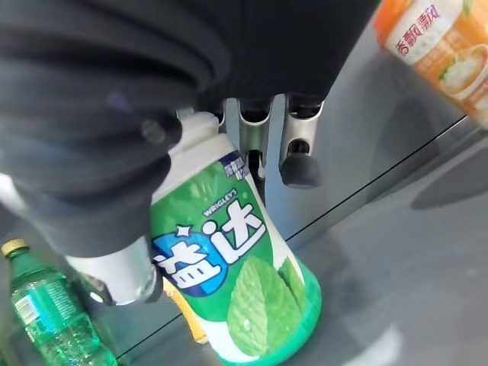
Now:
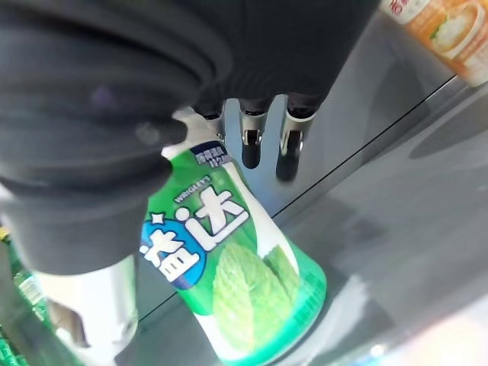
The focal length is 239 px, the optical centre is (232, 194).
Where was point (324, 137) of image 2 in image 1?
[330, 171]
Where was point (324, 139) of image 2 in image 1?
[330, 172]
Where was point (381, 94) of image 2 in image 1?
[389, 130]
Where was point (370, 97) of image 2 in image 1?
[378, 134]
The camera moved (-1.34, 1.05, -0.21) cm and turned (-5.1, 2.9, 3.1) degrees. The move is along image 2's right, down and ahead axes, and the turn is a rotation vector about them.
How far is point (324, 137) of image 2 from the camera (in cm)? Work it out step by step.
In image 1: (330, 171)
Lens distortion: small
Without the rotation = (330, 171) rotated by (5.1, -2.9, -3.1) degrees = (315, 145)
Disparity in x = 315 − 324 = -9 px, too small to triangulate
Depth ≈ 33.0 cm
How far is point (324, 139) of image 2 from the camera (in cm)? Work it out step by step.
In image 1: (330, 172)
Lens distortion: small
Without the rotation = (330, 172) rotated by (5.1, -2.9, -3.1) degrees = (315, 146)
Disparity in x = 315 − 324 = -9 px, too small to triangulate
Depth ≈ 33.0 cm
